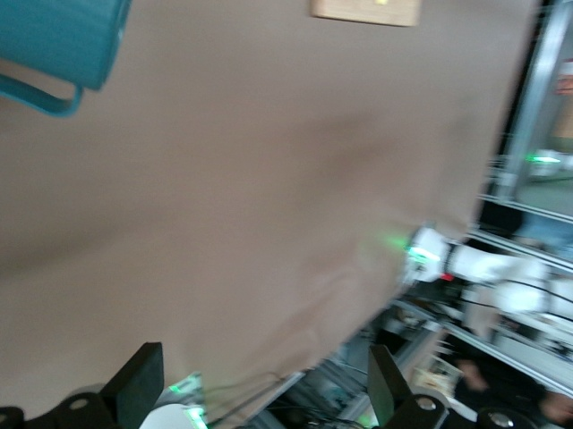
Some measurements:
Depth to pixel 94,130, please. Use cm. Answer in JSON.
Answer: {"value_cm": 41}
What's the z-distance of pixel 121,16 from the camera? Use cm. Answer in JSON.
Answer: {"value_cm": 23}
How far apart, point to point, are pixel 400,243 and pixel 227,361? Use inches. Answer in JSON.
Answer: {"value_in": 28}
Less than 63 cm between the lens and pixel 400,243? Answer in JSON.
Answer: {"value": false}
